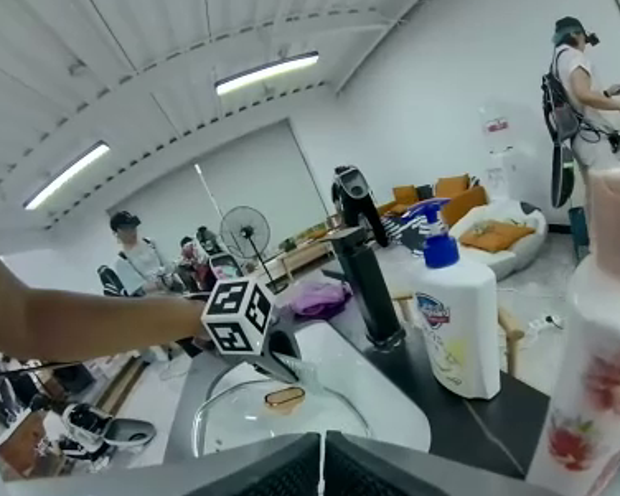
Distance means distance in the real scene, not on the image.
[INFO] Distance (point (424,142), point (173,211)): 3.91 meters
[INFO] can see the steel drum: false
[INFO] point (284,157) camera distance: 4.44 meters
